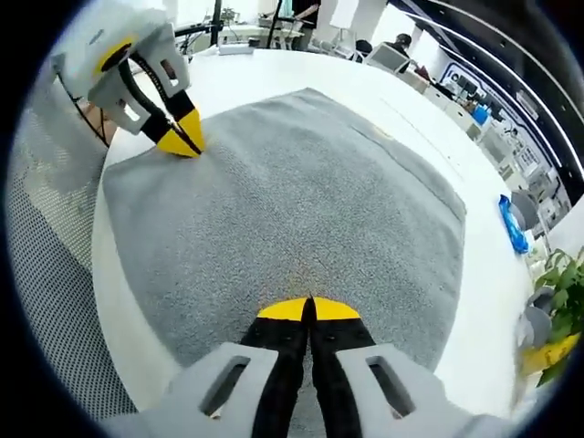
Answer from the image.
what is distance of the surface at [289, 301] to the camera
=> ~0.099 metres
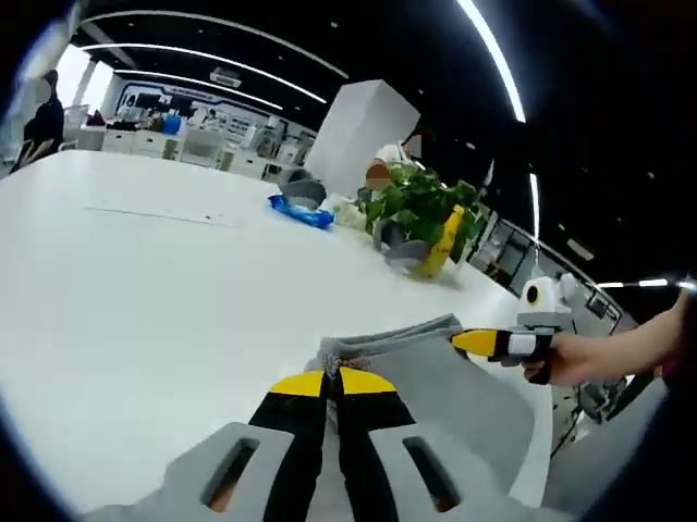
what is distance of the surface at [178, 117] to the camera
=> ~2.057 metres
